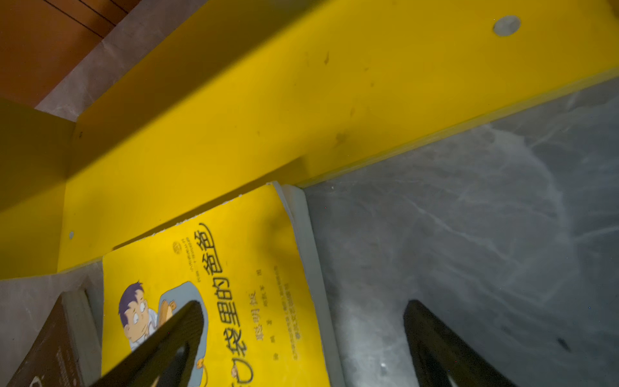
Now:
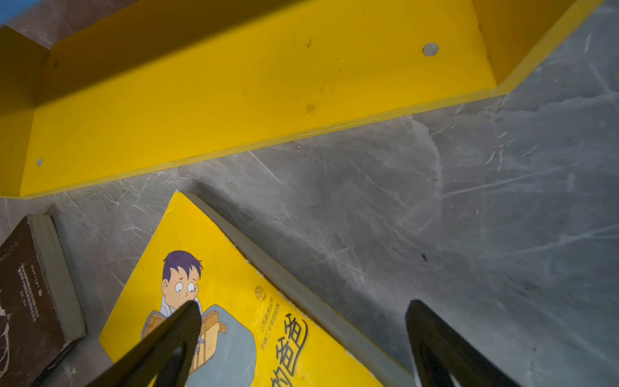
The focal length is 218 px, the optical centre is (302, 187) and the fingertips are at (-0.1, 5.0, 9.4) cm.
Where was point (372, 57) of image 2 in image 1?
[416, 57]
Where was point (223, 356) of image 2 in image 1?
out of view
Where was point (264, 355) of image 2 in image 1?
out of view
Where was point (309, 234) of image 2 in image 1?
[365, 307]
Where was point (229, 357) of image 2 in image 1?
out of view
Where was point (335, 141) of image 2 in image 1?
[381, 174]
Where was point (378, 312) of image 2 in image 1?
out of view
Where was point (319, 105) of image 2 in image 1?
[352, 133]
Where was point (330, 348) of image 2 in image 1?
out of view
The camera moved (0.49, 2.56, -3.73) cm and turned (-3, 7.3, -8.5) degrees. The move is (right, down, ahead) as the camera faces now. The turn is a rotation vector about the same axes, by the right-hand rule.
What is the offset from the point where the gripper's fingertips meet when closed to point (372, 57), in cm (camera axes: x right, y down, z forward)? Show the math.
Same point in image 1: (416, 57)
Lens distortion: small
Corrected for the turn = (416, 57) rotated by (3, -7.3, 8.5) degrees = (403, 66)
Shift in x = 403 - 372 = 31 px
Pixels from centre = 403 - 302 = 101 px
Depth = (focal length * move right - pixels from centre * move ahead) / shift = (218 * 0.49 - 101 * (-3.73)) / 31 = (106.82 - (-376.73)) / 31 = 483.55 / 31 = 15.6 cm
Right of the camera: about 5.1 cm
Down from the camera: about -8.8 cm
From the fingertips = (right, down, depth) - fingertips = (5.1, -8.8, 15.6) - (-0.1, 5.0, 9.4) = (5.2, -13.8, 6.2) cm
If I closed now, would that point be between the fingertips? no
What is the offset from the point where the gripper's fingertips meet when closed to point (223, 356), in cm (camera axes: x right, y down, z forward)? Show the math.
Same point in image 1: out of view, so can't triangulate
Estimated depth: about 15.1 cm
Right of the camera: about -5.5 cm
Down from the camera: about 11.0 cm
From the fingertips = (right, down, depth) - fingertips = (-5.5, 11.0, 15.1) - (-0.1, 5.0, 9.4) = (-5.4, 6.0, 5.7) cm
If I closed now, would that point be between the fingertips? no
